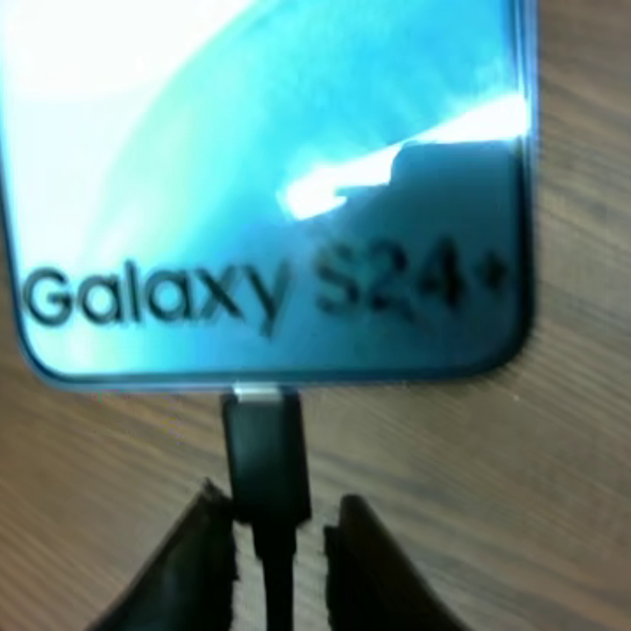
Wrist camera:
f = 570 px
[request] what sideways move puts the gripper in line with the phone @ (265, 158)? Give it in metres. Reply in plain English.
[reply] Measured left/right from the fingertips, the phone @ (265, 158) sits 0.003 meters left.
